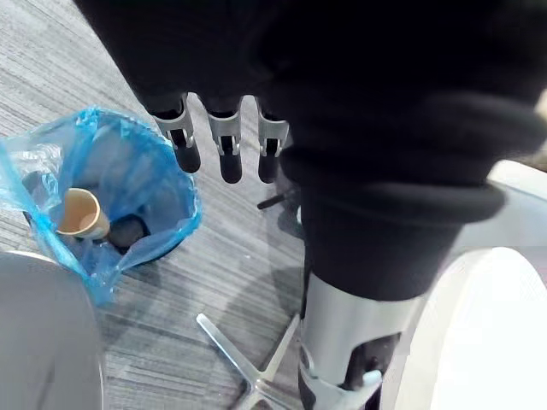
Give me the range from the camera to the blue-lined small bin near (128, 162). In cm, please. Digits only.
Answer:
47.8
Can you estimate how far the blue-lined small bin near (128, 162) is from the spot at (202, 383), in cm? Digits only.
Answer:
52.5
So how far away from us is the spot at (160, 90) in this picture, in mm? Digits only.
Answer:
84
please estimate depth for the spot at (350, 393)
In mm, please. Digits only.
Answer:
66
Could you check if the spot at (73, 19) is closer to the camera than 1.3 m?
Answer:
Yep
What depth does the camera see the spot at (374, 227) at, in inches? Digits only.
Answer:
2.0
